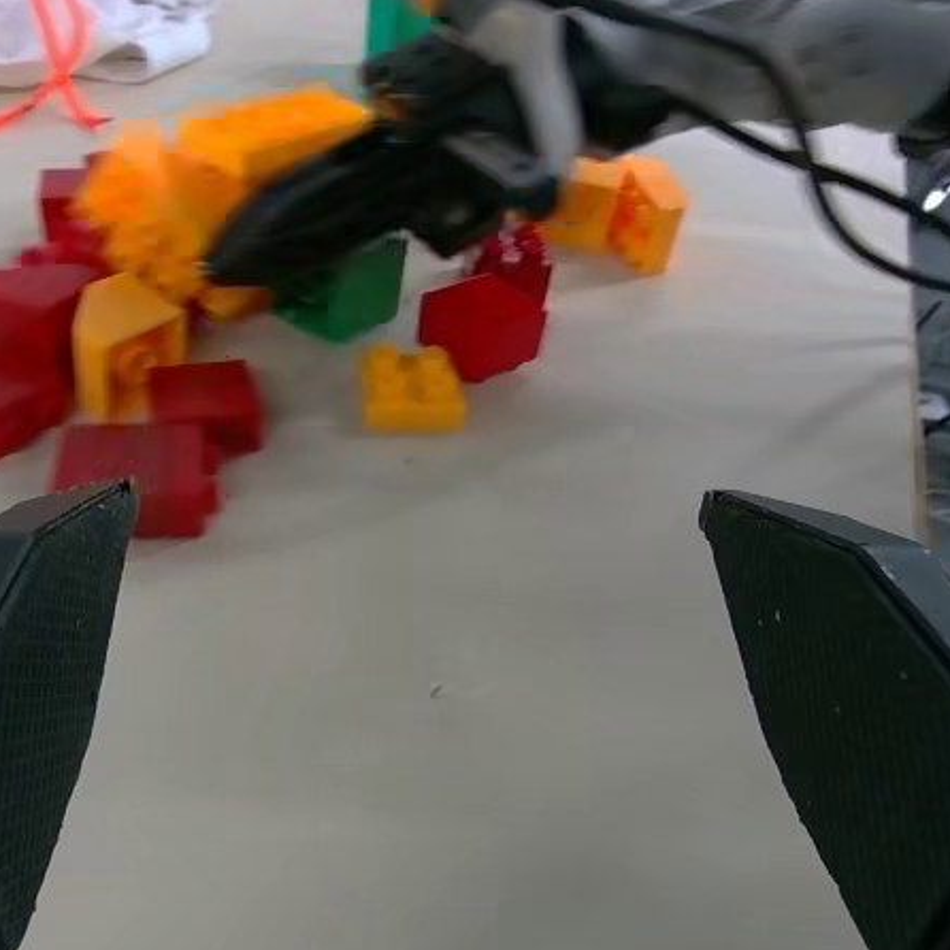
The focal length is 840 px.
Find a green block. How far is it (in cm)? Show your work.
Position in the image: (350, 299)
Edges: (289, 322), (403, 273)
Size in the image = sqrt((403 - 289)^2 + (322 - 273)^2) = 124 px
True size: about 4.1 cm
Depth = focal length * true size / size in the image = 840 * 4.1 / 124 = 27.8 cm
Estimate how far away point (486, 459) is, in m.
0.234
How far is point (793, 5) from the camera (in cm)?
24.5
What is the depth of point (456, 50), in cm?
24.0
